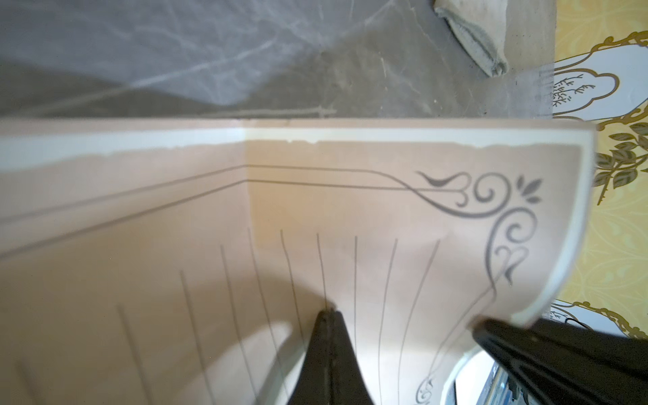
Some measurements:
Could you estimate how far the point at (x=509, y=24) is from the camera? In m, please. It's roughly 0.246 metres from the lens.
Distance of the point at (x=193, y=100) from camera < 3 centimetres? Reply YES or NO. NO
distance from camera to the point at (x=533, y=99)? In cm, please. It's about 34.6 centimetres away.
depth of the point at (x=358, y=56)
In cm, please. Maybe 10.4 centimetres.
